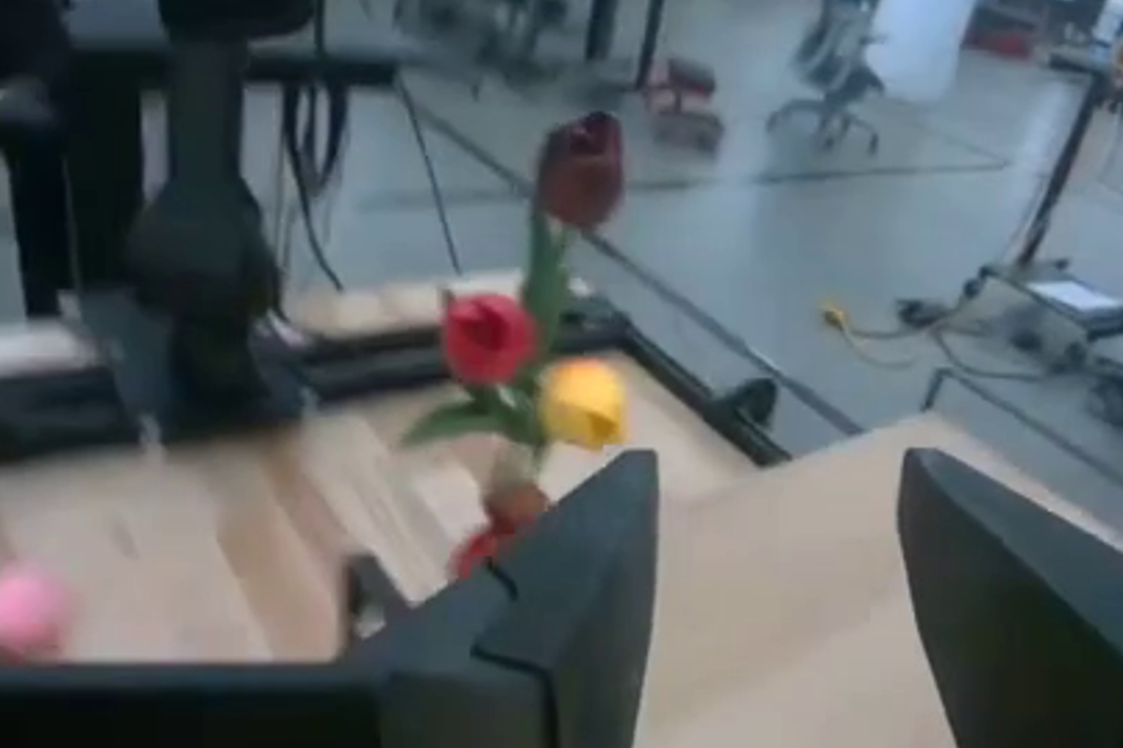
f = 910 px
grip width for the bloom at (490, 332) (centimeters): 3.3
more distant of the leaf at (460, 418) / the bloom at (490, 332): leaf
